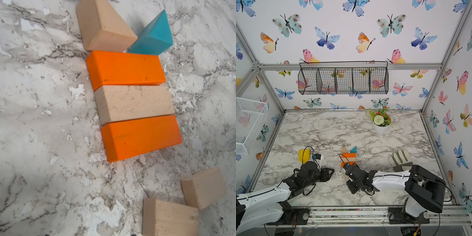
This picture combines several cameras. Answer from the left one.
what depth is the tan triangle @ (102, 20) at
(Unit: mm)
Approx. 161 millimetres
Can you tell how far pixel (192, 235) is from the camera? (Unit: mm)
Approx. 183 millimetres
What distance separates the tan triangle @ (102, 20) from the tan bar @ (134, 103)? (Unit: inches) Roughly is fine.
Approx. 3 inches
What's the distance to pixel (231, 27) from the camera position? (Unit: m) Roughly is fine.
Approx. 0.46 metres
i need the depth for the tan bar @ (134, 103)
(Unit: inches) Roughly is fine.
Approx. 7 inches
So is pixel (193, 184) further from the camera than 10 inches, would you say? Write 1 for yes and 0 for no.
0
